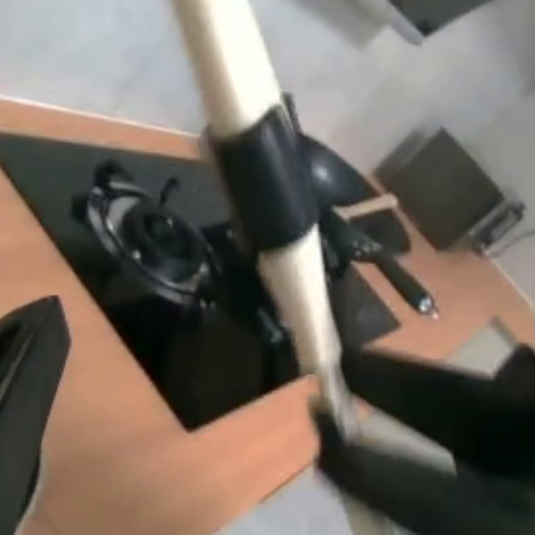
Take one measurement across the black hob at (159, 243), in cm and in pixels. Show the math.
Actual size ≈ 39.3 cm
Edge pixels: (90, 145), (265, 392)
Apparent size = √((265 − 90)² + (392 − 145)²) = 303 px
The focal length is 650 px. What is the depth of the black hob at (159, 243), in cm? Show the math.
Distance = focal length × actual size ÷ apparent size = 650 × 39.3 ÷ 303 = 84.3 cm
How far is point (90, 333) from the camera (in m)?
0.63
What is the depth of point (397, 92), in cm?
137.3
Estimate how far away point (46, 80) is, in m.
0.81
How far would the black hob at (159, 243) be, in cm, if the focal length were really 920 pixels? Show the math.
Distance = focal length × actual size ÷ apparent size = 920 × 39.3 ÷ 303 = 119.3 cm
